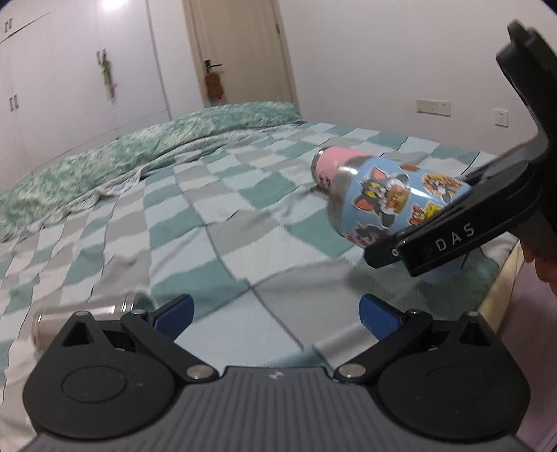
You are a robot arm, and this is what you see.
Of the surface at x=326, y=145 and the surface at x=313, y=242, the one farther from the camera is the surface at x=326, y=145.
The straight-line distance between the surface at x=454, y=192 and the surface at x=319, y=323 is 6 in.
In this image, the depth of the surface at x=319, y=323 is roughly 8 in.
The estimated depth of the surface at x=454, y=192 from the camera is 5 in.
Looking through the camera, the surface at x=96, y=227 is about 20 in away.
